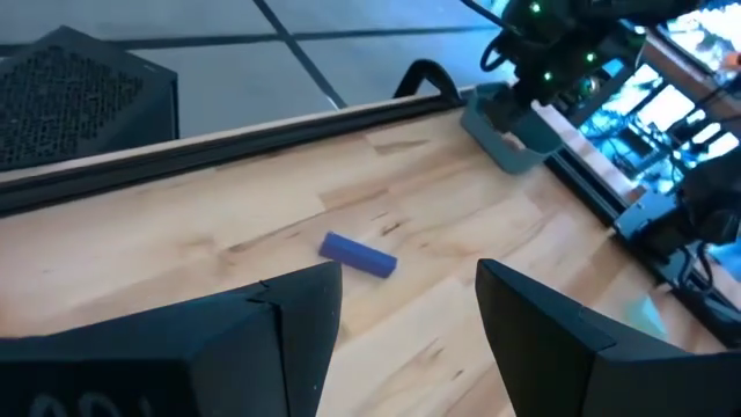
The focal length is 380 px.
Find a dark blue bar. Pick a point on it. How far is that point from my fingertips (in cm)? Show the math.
Where the fingertips would meet: at (409, 278), depth: about 11.0 cm
Dark blue bar: at (360, 255), depth: about 37.3 cm
Ahead = object depth - fingertip depth = 37.3 - 11.0 = 26.3 cm
Right of the fingertips: about -2.4 cm
Down from the fingertips: about 2.3 cm
Total distance = sqrt(ahead^2 + right^2 + down^2) = sqrt(26.3^2 + (-2.4)^2 + 2.3^2) = 26.5 cm
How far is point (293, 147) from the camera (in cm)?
45.3
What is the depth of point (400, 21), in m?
2.783
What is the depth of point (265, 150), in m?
0.433
